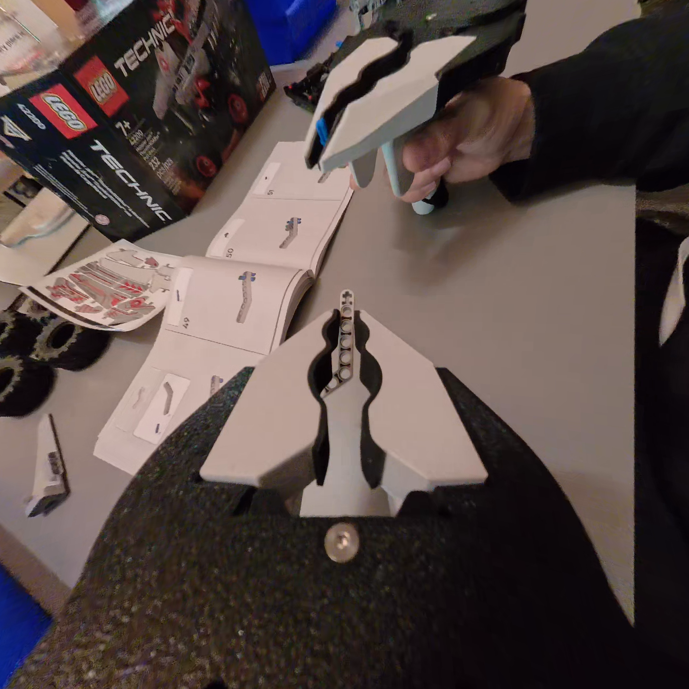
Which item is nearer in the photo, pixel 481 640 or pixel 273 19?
pixel 481 640

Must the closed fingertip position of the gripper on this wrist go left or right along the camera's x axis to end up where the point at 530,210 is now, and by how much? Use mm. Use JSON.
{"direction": "right", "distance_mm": 151}

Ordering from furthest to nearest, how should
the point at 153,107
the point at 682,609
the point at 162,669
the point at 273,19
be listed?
the point at 273,19 → the point at 153,107 → the point at 682,609 → the point at 162,669

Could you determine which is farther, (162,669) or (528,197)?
(528,197)

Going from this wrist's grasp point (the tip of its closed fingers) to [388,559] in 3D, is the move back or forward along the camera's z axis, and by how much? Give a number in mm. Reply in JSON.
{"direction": "back", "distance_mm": 105}

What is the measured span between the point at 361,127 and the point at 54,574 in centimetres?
33.4

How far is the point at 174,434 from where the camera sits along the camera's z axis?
74mm

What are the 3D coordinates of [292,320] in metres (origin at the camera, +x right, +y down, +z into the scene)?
(-0.044, -0.020, 0.243)

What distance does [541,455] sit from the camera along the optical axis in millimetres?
163

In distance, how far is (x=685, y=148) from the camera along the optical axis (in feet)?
0.655

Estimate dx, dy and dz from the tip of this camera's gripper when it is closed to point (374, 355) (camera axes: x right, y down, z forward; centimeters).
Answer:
(1.1, 1.8, -5.0)

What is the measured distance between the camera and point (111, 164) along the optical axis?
0.276 metres

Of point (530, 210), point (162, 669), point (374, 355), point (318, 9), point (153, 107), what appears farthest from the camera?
point (318, 9)

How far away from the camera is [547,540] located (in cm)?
5.4

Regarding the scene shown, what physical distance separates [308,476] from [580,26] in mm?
531

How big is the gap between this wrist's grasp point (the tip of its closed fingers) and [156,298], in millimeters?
228

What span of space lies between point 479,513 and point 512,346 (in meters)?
0.162

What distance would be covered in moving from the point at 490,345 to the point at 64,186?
0.407m

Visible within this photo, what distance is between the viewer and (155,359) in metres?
0.256

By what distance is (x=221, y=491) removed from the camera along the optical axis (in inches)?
2.43

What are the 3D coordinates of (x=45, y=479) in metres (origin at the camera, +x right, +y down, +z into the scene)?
(-0.234, 0.105, 0.226)

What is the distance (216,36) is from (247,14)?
0.231 ft

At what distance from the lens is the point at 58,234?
1.260 feet

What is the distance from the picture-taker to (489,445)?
0.071 metres

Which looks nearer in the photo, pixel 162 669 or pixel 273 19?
pixel 162 669

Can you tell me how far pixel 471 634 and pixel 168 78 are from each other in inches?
17.21

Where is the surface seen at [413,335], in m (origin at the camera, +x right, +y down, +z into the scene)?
(0.051, -0.007, 0.212)
